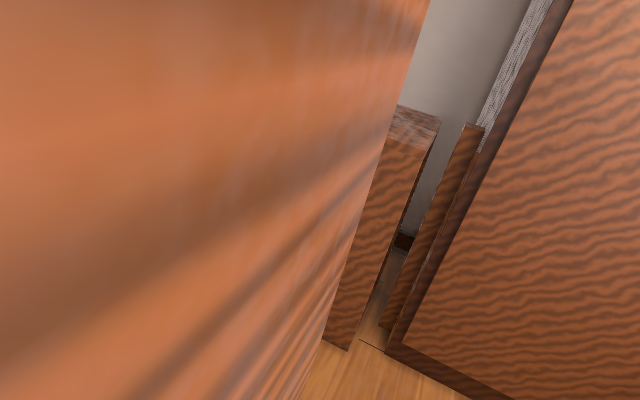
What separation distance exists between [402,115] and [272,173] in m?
1.145

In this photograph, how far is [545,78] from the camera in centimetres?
79.0

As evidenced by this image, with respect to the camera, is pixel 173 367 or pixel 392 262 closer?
pixel 173 367

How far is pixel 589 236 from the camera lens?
2.888ft

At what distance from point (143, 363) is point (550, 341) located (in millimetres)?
1258

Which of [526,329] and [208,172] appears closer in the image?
[208,172]

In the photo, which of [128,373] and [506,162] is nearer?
[128,373]

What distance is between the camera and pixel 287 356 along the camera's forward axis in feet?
0.890

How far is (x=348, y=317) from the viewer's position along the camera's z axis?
4.110 feet

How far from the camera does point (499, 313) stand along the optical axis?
1.064 m

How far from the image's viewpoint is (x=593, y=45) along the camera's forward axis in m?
0.735

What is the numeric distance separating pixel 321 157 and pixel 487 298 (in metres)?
1.089

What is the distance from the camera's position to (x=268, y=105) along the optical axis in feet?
0.315

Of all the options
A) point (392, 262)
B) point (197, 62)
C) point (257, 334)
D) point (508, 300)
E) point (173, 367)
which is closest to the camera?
point (197, 62)

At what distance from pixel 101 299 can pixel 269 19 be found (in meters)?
0.070

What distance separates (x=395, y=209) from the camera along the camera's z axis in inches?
39.79

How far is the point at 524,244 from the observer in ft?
3.128

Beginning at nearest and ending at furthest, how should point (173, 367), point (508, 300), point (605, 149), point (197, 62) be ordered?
point (197, 62)
point (173, 367)
point (605, 149)
point (508, 300)

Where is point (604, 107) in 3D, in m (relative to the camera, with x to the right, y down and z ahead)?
(0.635, -0.206, 0.768)

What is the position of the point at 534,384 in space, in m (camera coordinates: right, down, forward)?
(0.693, 0.596, 1.112)

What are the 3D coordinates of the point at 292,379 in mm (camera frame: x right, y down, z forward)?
(-28, 180, 346)

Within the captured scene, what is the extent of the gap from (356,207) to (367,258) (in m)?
0.844

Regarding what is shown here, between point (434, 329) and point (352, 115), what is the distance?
118.2 cm
